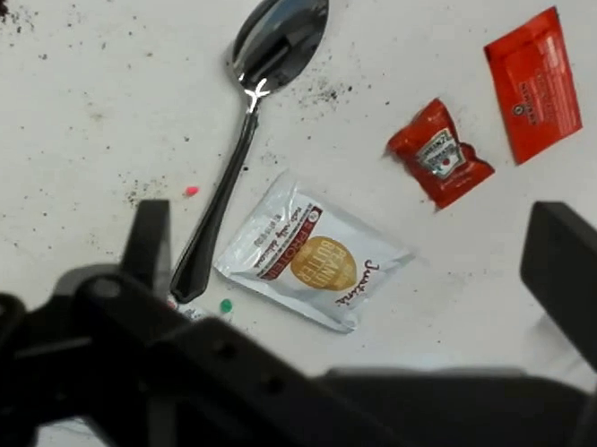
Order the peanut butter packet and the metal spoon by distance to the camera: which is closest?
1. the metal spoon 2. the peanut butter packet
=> 1. the metal spoon
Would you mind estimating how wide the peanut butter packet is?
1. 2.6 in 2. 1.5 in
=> 1. 2.6 in
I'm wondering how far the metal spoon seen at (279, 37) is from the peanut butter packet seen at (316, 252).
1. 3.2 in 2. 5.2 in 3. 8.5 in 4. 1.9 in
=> 2. 5.2 in
